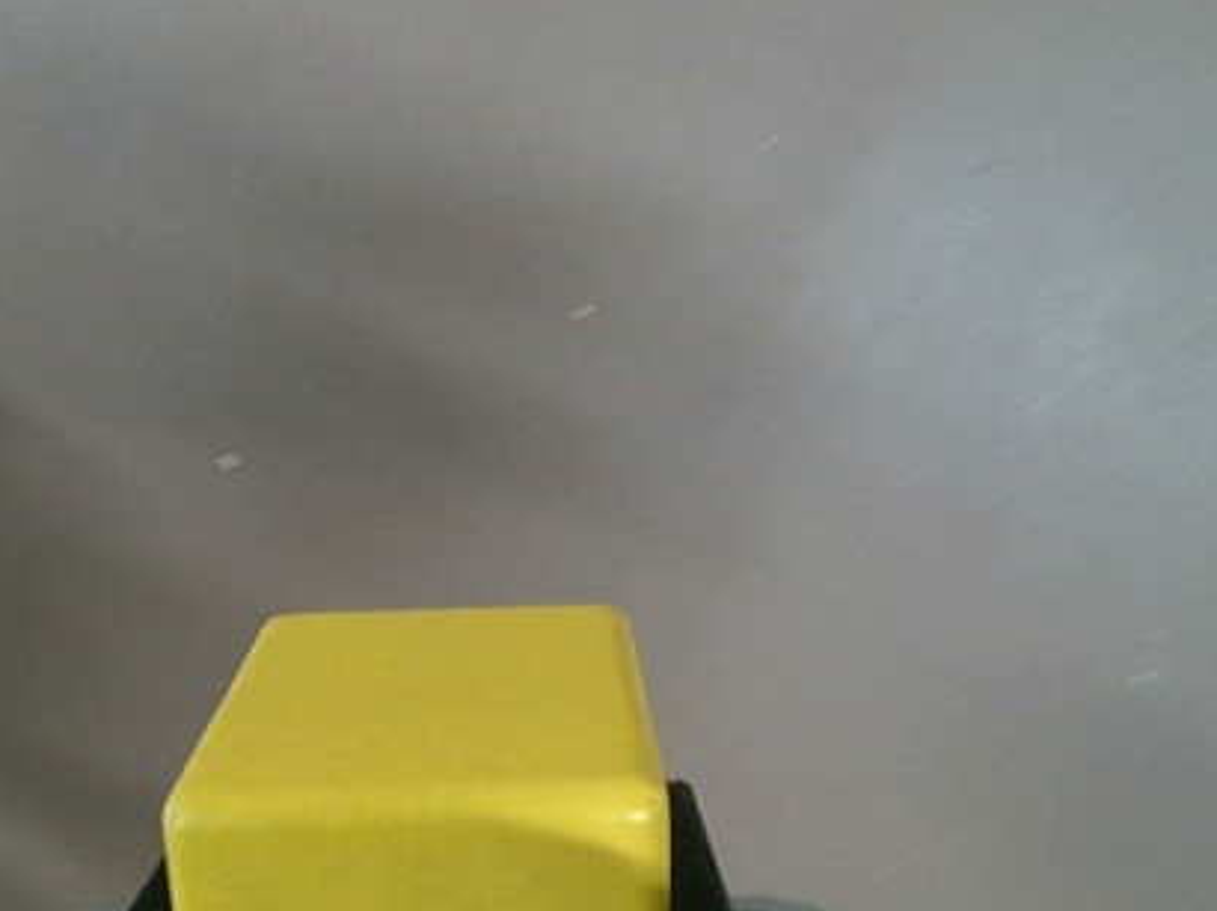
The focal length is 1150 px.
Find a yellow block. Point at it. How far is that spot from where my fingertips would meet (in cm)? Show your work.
Where the fingertips would meet: pixel (448, 838), depth ≈ 16.4 cm
Yellow block: pixel (420, 799), depth ≈ 11.8 cm
Ahead = object depth − fingertip depth = 11.8 − 16.4 = -4.6 cm
Right of the fingertips ≈ 0.0 cm
Down from the fingertips ≈ -2.1 cm
Straight-line distance = √(ahead² + right² + down²) = √((-4.6)² + 0.0² + (-2.1)²) = 5.1 cm
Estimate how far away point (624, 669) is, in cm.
14.8
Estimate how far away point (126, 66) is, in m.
0.38
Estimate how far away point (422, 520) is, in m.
0.39
